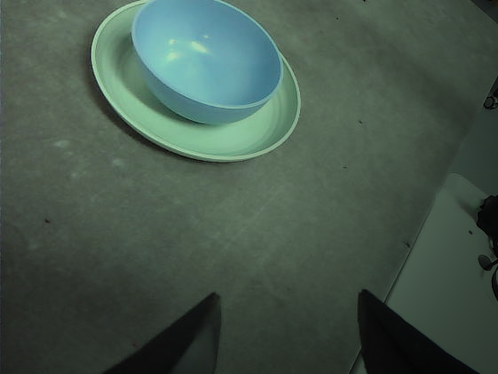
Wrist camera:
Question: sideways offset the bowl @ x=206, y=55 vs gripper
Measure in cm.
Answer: 8.9 cm left

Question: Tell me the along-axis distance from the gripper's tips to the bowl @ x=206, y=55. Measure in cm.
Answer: 34.7 cm

